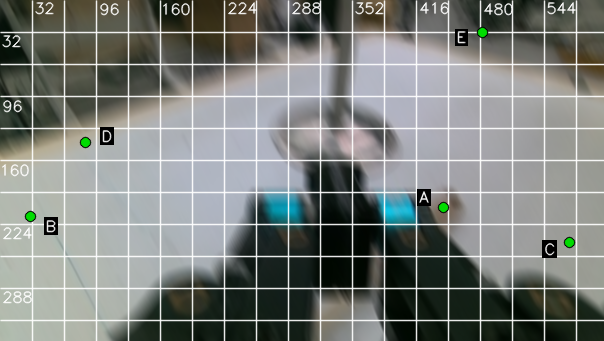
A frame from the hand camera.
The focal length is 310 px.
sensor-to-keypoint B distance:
10.4 in.
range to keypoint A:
10.4 in.
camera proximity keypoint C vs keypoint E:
Keypoint C.
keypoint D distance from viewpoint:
13.8 in.
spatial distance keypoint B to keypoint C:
18.2 in.
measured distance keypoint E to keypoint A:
135.3 in.
